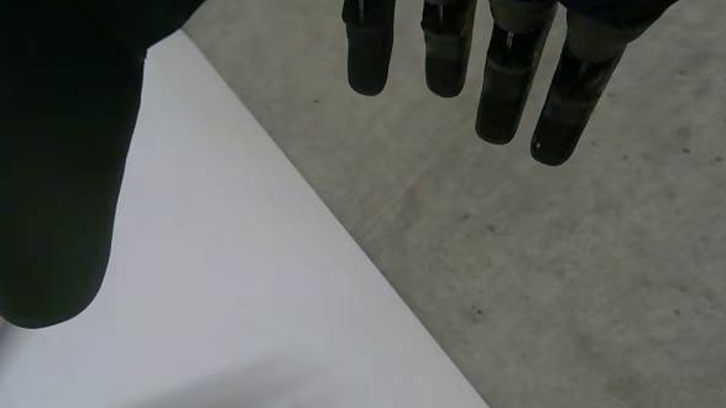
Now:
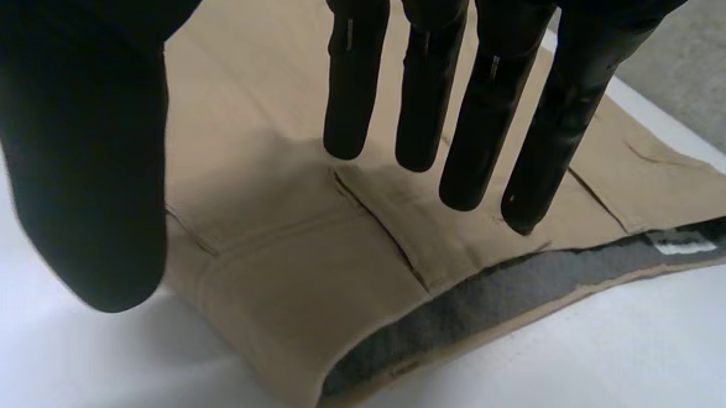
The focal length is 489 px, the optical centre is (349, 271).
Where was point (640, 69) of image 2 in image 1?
[395, 268]
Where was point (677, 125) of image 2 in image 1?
[414, 322]
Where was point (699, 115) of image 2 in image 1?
[431, 316]
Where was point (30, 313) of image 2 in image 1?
out of view
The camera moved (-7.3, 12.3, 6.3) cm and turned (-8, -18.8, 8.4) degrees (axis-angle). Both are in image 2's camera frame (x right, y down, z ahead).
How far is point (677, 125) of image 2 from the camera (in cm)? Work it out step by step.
In image 1: (414, 322)
Lens distortion: small
With the camera's turn undone = (414, 322) rotated by (8, 18.8, -8.4) degrees = (593, 231)
Disparity in y = 231 - 125 = 106 px
Pixels from centre = 231 - 271 = -40 px
Depth = (focal length * move down - pixels from centre * move ahead) / disparity = (489 * 12.3 - (-40) * 6.3) / 106 = (6014.7 - (-252)) / 106 = 6266.7 / 106 = 59.1 cm
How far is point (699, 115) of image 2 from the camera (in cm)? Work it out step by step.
In image 1: (431, 316)
Lens distortion: small
With the camera's turn undone = (431, 316) rotated by (8, 18.8, -8.4) degrees = (613, 222)
Disparity in y = 222 - 115 = 107 px
Pixels from centre = 222 - 271 = -49 px
Depth = (focal length * move down - pixels from centre * move ahead) / disparity = (489 * 12.3 - (-49) * 6.3) / 107 = (6014.7 - (-308.7)) / 107 = 6323.4 / 107 = 59.1 cm
